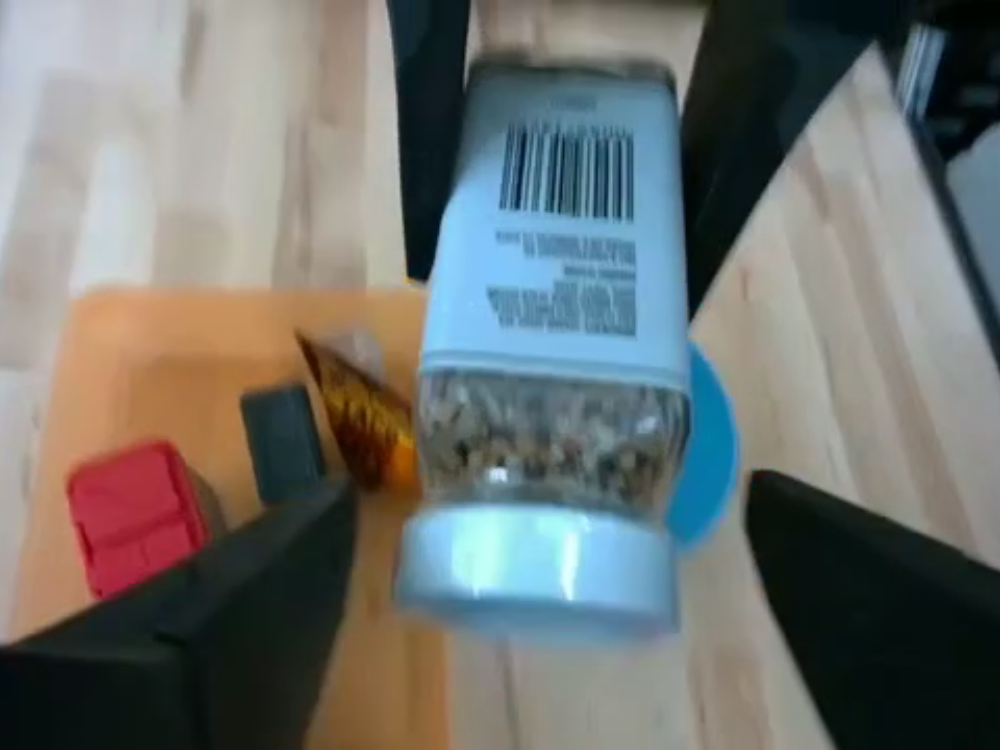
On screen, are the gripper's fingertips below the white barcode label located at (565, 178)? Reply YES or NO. YES
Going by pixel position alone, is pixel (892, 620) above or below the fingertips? below
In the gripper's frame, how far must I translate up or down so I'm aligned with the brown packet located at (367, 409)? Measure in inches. 2.8 in down
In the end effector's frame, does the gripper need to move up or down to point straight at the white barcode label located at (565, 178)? up
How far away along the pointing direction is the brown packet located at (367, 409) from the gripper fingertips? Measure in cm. 21.1 cm
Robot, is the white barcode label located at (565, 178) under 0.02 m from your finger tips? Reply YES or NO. NO
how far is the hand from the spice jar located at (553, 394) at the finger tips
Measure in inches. 0.7 in
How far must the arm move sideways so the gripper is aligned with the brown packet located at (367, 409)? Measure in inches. 2.8 in to the left
